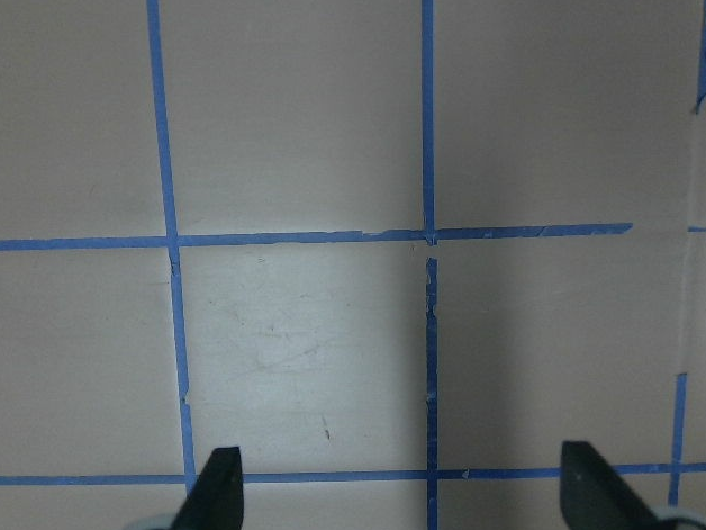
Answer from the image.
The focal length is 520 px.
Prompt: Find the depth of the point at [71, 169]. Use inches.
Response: 18.6 in.

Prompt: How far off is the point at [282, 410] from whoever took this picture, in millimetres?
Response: 506 mm.

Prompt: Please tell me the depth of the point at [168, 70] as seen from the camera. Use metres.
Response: 0.458 m.

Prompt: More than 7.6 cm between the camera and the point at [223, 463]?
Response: Yes.

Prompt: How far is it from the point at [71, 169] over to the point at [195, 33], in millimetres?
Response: 166 mm.

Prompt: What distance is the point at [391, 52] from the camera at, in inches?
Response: 17.8 in.

